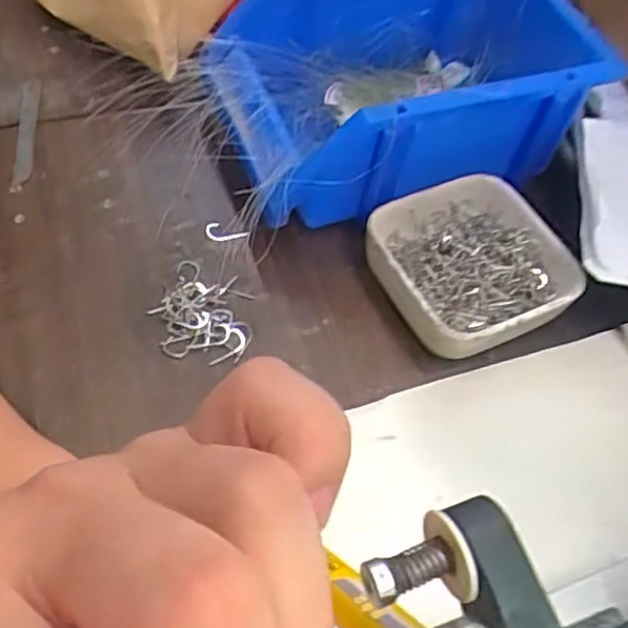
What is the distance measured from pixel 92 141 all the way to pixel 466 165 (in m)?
0.195

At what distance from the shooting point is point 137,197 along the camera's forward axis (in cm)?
35.6

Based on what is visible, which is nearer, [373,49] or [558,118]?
[558,118]

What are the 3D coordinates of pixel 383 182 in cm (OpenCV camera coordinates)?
(3.3, -6.2, 33.2)

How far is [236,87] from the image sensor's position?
1.148 ft

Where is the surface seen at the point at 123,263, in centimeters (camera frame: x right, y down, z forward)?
(-9.3, -2.5, 33.8)

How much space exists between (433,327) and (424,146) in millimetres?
84

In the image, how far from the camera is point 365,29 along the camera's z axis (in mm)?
393

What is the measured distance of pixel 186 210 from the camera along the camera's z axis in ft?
1.184

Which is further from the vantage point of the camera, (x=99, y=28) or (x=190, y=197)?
(x=99, y=28)

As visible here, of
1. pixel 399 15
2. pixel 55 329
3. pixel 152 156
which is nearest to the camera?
pixel 55 329

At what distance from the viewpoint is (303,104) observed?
37.1cm

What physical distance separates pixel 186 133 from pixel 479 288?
15.9 centimetres

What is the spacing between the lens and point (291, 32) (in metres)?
0.387

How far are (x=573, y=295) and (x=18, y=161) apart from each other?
0.285m

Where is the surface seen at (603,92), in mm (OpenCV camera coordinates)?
(178, -137, 438)

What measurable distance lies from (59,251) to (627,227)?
0.275m

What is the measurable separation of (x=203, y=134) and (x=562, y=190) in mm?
203

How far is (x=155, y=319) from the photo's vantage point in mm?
321

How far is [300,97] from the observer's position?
37.1 centimetres

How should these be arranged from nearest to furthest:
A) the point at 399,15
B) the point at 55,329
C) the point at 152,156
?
the point at 55,329, the point at 152,156, the point at 399,15

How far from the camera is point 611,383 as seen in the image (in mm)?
326
